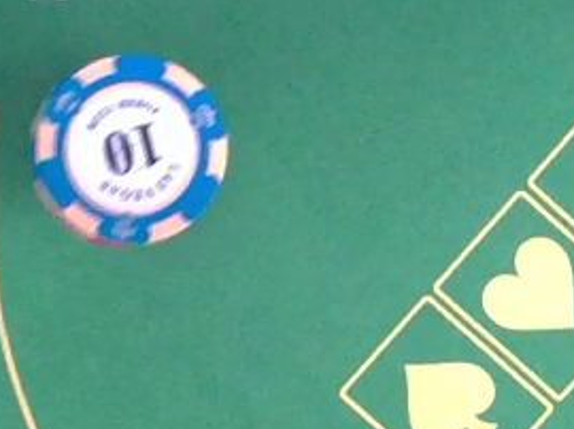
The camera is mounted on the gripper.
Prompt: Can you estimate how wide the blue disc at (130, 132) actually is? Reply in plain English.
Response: Best guess: 1.6 inches.

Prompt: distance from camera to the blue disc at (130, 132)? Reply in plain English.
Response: It's roughly 6.9 inches from the lens.

